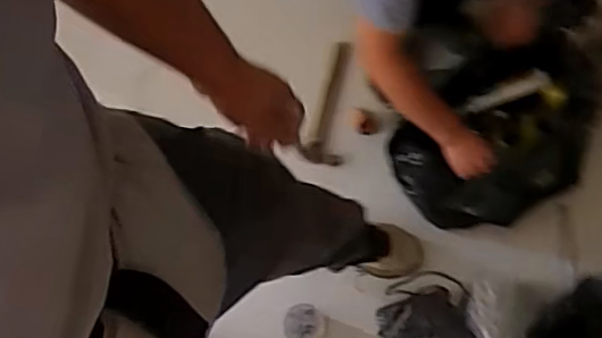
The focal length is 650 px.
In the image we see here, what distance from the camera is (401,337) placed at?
1.358 m

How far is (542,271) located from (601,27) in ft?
1.938

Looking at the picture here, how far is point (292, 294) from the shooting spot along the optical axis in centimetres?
138.8

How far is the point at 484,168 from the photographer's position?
1352 mm

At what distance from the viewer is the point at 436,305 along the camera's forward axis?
1390 millimetres

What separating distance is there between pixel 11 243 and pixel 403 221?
4.072 feet

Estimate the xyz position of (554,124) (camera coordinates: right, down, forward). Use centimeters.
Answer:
(58.5, -10.3, 144.7)

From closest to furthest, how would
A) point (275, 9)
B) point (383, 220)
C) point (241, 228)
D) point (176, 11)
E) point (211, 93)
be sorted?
point (176, 11)
point (211, 93)
point (241, 228)
point (383, 220)
point (275, 9)

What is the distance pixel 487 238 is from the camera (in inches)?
57.31

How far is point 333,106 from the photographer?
161.9 centimetres

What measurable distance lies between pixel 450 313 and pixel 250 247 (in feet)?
2.350

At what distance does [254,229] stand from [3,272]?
1.644 feet

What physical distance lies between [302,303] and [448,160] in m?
0.431

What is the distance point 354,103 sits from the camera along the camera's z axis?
159.3 centimetres

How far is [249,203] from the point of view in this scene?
31.24 inches

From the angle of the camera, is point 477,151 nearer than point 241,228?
No

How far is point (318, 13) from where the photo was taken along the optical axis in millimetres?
1703

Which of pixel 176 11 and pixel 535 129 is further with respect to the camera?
pixel 535 129

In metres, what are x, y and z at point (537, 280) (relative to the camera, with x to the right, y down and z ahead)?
(0.531, 0.252, 1.420)

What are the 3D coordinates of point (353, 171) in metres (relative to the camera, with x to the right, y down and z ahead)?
(0.128, 0.007, 1.552)

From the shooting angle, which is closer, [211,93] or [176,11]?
[176,11]

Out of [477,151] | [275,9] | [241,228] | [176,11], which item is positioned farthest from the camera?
[275,9]

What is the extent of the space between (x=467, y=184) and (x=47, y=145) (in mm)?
1141
